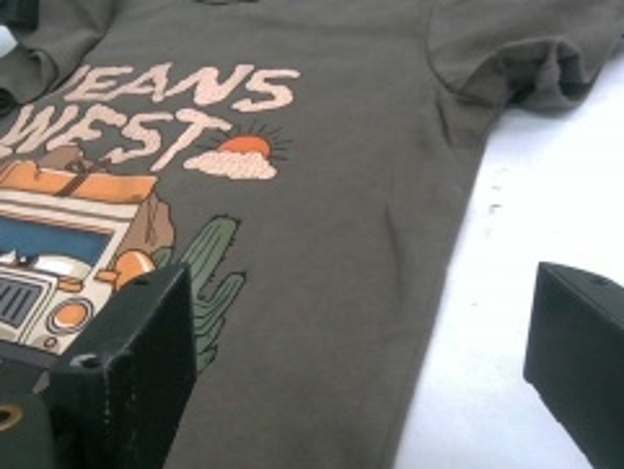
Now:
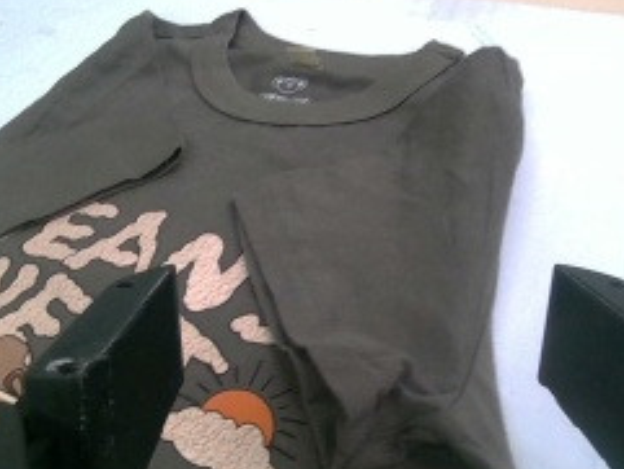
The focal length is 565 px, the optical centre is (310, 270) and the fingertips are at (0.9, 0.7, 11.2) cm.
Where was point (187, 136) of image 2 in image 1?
[179, 20]
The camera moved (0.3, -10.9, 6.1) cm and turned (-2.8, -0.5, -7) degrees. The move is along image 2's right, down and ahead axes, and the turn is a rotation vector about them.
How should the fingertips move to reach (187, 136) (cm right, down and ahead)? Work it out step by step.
Same point in image 1: (179, 20)
Lens distortion: small
Corrected for the turn = (179, 20) rotated by (2.8, 0.5, 7) degrees = (215, -28)
Shift in y = -28 - 136 = -164 px
Pixels from centre = -28 - 270 = -298 px
Depth = (focal length × move down - pixels from centre × move ahead) / shift = (565 × (-10.9) - (-298) × 6.1) / (-164) = (-6158.5 - (-1817.8)) / (-164) = -4340.7 / (-164) = 26.5 cm
Right of the camera = (x - centre x) × depth / focal length = (187 - 310) × 26.5 / 565 = -5.8 cm
Down from the camera = (y - centre y) × depth / focal length = (136 - 270) × 26.5 / 565 = -6.3 cm
Offset = (right, down, depth) - fingertips = (-5.8, -6.3, 26.5) - (0.9, 0.7, 11.2) = (-6.7, -7.0, 15.3) cm
Would the fingertips close on that exact spot? no
